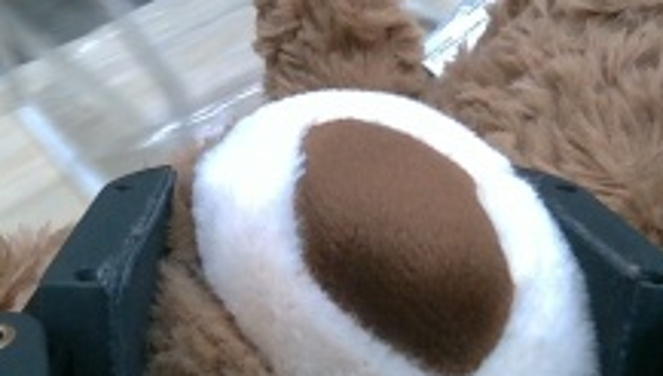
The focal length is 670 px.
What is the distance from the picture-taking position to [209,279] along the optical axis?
0.09 metres

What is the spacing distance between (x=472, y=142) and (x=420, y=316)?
33 millimetres

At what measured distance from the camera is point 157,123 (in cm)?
39.5

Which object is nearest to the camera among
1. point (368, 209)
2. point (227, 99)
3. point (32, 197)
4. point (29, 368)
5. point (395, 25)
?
point (29, 368)

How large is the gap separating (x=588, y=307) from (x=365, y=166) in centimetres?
3.3

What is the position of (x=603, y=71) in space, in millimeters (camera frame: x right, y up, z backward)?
(54, 23, -136)

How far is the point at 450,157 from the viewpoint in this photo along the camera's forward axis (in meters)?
0.10

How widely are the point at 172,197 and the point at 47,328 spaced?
35 mm

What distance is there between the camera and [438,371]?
0.08 metres

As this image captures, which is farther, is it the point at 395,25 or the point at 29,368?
the point at 395,25

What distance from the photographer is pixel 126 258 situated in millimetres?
79

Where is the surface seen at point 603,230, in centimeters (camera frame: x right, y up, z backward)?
(3.5, -0.5, -8.8)

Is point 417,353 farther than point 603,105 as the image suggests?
No

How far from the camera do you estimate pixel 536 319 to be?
0.271 ft

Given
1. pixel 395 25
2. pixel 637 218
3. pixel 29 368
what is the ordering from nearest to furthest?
pixel 29 368
pixel 637 218
pixel 395 25

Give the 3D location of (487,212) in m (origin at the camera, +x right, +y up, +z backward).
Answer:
(0.020, -0.003, -0.090)

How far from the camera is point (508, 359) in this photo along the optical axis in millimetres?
80

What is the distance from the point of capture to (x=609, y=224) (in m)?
0.09

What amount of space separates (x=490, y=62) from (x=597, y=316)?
0.09 m

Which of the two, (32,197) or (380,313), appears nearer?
(380,313)

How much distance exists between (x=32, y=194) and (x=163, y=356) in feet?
1.03

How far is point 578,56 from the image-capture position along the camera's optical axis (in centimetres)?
14.3

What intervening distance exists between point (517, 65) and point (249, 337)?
0.314 feet
